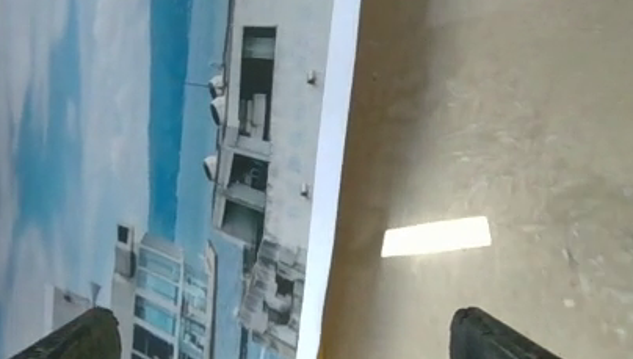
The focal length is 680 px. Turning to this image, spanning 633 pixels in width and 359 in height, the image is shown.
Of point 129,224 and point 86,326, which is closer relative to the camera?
point 86,326

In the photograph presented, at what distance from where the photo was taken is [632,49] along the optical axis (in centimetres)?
21.4

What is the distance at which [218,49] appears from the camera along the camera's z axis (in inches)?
11.84

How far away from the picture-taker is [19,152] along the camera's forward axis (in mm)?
414

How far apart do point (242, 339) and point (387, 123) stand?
11.3 cm

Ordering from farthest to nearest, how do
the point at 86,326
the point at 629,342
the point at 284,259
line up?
the point at 284,259 > the point at 629,342 > the point at 86,326

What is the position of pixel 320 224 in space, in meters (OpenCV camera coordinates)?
(0.001, 0.017, 0.251)

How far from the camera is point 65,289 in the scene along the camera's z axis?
1.282 ft

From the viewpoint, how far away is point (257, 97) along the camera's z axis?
0.278m

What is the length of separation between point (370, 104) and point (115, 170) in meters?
0.158

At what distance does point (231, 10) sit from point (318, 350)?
0.484 feet

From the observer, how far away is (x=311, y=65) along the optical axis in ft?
0.829

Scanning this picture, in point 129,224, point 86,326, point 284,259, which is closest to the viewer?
point 86,326

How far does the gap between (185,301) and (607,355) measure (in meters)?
0.191

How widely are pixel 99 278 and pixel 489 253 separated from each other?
8.84 inches

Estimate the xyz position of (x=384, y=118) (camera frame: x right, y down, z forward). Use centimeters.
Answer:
(2.5, -2.3, 26.4)

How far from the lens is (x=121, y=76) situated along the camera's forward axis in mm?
351

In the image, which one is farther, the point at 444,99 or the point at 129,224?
the point at 129,224

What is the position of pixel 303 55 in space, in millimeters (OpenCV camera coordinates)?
(-5, -45, 256)

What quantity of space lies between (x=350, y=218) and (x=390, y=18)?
7.8 cm

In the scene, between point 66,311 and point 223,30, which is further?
point 66,311

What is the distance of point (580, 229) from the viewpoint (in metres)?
0.223

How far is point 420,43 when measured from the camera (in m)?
0.255
